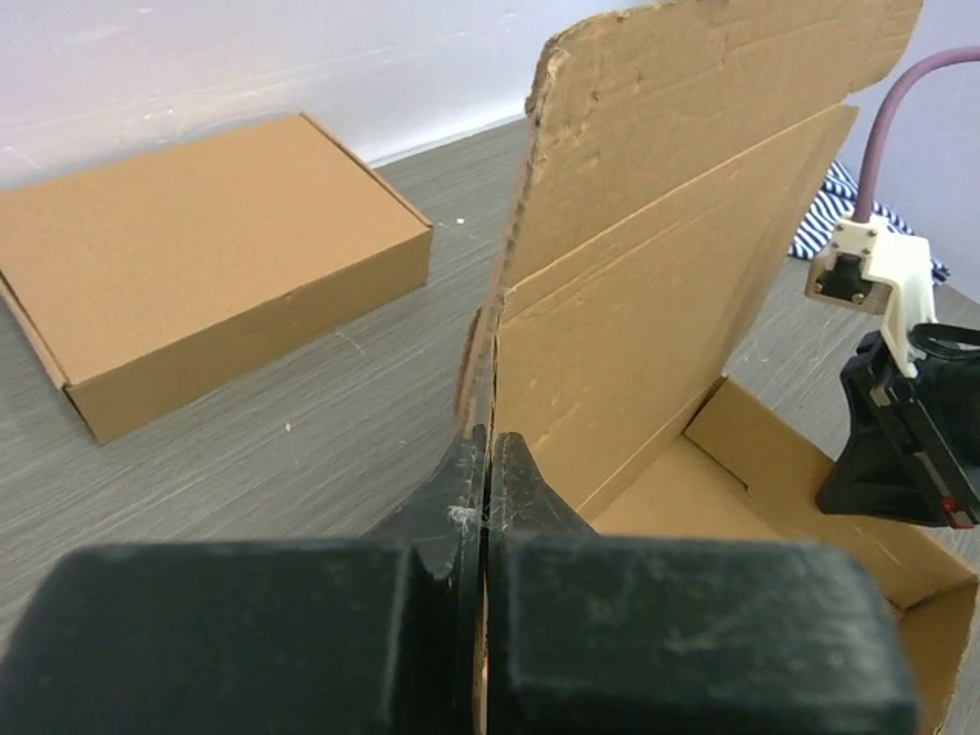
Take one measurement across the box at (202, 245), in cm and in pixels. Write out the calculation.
Physical span ≈ 26.1 cm
Opposite edges: (27, 333), (364, 164)
Span in pixels = √((364 - 27)² + (333 - 164)²) = 377 px
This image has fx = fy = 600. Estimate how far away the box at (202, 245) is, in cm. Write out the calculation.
Depth = focal length · physical span / span in pixels = 600 · 26.1 / 377 = 41.5 cm
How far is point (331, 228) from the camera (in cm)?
43.3
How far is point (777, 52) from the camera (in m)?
0.17
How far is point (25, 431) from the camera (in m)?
0.36
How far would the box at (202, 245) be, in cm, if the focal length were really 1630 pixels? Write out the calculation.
Depth = focal length · physical span / span in pixels = 1630 · 26.1 / 377 = 112.8 cm
